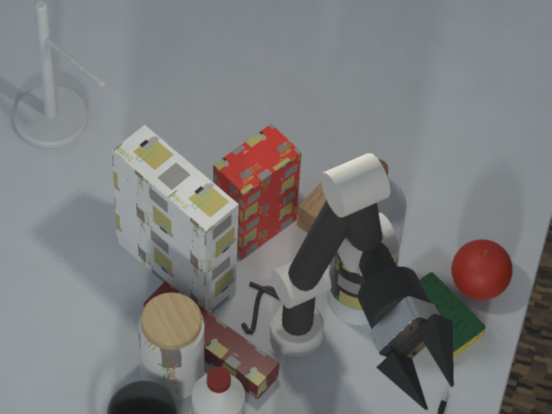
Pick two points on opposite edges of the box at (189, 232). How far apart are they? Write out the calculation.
True span ≈ 21.5 cm
Endpoints: (113, 169), (236, 272)
Span in the image = √((236 − 113)² + (272 − 169)²) = 160 px
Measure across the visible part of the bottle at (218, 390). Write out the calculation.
True span ≈ 6.3 cm
Endpoints: (192, 390), (243, 390)
Span in the image = 243 − 192 = 51 px
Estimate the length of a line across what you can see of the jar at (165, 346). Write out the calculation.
True span ≈ 8.1 cm
Endpoints: (140, 346), (203, 346)
Span in the image = 203 − 140 = 63 px
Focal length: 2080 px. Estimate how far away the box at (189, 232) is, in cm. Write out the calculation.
Distance from the camera = focal length × true span ÷ span in the image = 2080 × 21.5 ÷ 160 = 279.5 cm
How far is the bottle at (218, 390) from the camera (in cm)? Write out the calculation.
Distance from the camera = focal length × true span ÷ span in the image = 2080 × 6.3 ÷ 51 = 256.9 cm
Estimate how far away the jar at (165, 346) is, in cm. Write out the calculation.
Distance from the camera = focal length × true span ÷ span in the image = 2080 × 8.1 ÷ 63 = 267.4 cm
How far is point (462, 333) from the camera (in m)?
2.760
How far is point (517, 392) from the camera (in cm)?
372.0
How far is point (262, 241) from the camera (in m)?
2.843
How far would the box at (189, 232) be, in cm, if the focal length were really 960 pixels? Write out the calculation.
Distance from the camera = focal length × true span ÷ span in the image = 960 × 21.5 ÷ 160 = 129.0 cm
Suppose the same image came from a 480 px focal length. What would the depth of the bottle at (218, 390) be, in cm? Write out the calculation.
Distance from the camera = focal length × true span ÷ span in the image = 480 × 6.3 ÷ 51 = 59.3 cm
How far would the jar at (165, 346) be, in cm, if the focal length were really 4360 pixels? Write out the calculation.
Distance from the camera = focal length × true span ÷ span in the image = 4360 × 8.1 ÷ 63 = 560.6 cm
